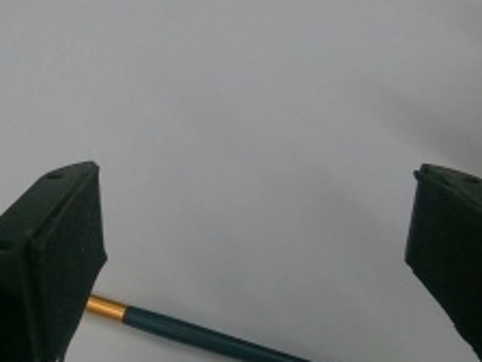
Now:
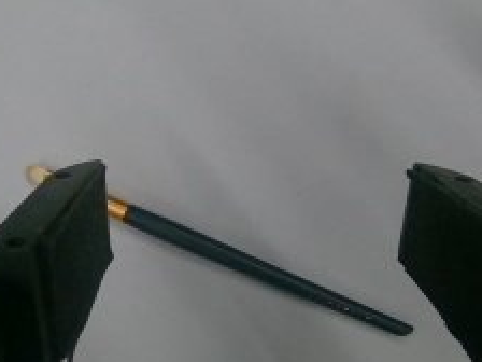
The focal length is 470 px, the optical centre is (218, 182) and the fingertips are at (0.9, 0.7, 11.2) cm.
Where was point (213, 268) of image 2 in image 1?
[211, 359]
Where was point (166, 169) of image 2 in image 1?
[162, 269]
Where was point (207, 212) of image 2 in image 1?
[204, 306]
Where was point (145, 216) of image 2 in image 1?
[143, 315]
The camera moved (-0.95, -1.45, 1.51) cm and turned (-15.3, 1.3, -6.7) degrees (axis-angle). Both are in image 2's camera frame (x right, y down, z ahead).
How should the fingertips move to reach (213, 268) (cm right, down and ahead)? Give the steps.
Match in image 1: (211, 359)
Lens distortion: small
With the camera's turn undone = (211, 359) rotated by (15.3, -1.3, 6.7) degrees = (189, 224)
Disparity in y = 224 - 268 = -44 px
Pixels from centre = 224 - 182 = 42 px
Depth = (focal length × move down - pixels from centre × move ahead) / disparity = (470 × (-1.45) - 42 × 1.51) / (-44) = (-681.5 - 63.42) / (-44) = -744.92 / (-44) = 16.9 cm
Right of the camera = (x - centre x) × depth / focal length = (213 - 218) × 16.9 / 470 = -0.2 cm
Down from the camera = (y - centre y) × depth / focal length = (268 - 182) × 16.9 / 470 = 3.1 cm
From the fingertips = (right, down, depth) - fingertips = (-0.2, 3.1, 16.9) - (0.9, 0.7, 11.2) = (-1.1, 2.4, 5.7) cm
Would the fingertips close on that exact spot? no
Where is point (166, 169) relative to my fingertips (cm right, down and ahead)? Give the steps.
Match in image 1: (162, 269)
Lens distortion: small
With the camera's turn undone = (162, 269) rotated by (15.3, -1.3, 6.7) degrees = (149, 135)
Disparity in y = 135 - 169 = -34 px
Pixels from centre = 135 - 182 = -47 px
Depth = (focal length × move down - pixels from centre × move ahead) / disparity = (470 × (-1.45) - (-47) × 1.51) / (-34) = (-681.5 - (-70.97)) / (-34) = -610.53 / (-34) = 18.0 cm
Right of the camera = (x - centre x) × depth / focal length = (166 - 218) × 18.0 / 470 = -2.0 cm
Down from the camera = (y - centre y) × depth / focal length = (169 - 182) × 18.0 / 470 = -0.5 cm
From the fingertips = (right, down, depth) - fingertips = (-2.0, -0.5, 18.0) - (0.9, 0.7, 11.2) = (-2.9, -1.2, 6.8) cm
Would the fingertips close on that exact spot? no
